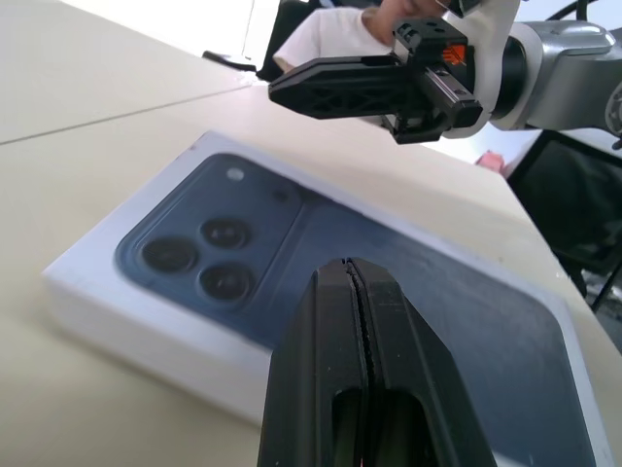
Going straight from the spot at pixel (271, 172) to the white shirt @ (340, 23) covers 88.6 centimeters.
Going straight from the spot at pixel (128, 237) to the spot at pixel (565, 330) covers 21.6 centimeters.
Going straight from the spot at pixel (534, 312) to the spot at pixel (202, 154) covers 19.8 centimeters.
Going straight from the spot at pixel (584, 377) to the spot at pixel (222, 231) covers 17.6 centimeters.
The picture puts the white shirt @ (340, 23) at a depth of 94.6 centimeters.
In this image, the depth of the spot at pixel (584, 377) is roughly 17.3 centimeters.
